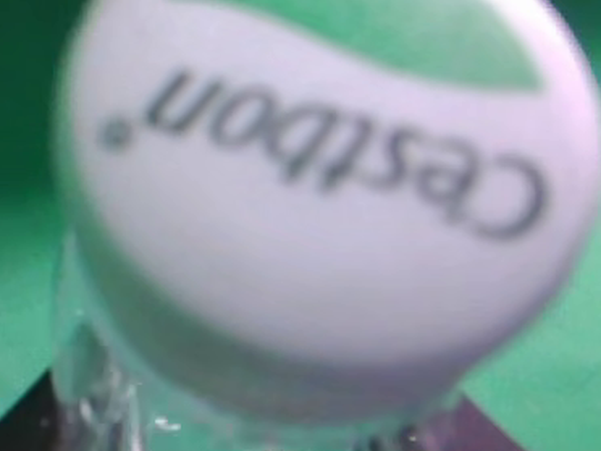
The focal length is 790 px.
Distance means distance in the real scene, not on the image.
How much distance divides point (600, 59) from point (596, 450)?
0.929ft

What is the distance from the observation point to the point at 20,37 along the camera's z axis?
0.51 metres

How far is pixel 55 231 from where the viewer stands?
17.51 inches

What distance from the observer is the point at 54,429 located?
0.08 m

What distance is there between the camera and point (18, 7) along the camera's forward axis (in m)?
0.52

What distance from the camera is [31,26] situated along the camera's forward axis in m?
0.52

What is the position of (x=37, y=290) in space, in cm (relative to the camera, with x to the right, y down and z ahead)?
(-14.3, 3.5, 42.6)

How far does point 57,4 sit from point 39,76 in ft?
0.22

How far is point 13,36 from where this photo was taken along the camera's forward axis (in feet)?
1.67

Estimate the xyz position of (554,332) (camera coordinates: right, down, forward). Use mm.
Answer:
(141, 59, 467)

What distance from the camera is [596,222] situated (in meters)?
0.51

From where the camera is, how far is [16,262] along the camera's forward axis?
1.417 feet

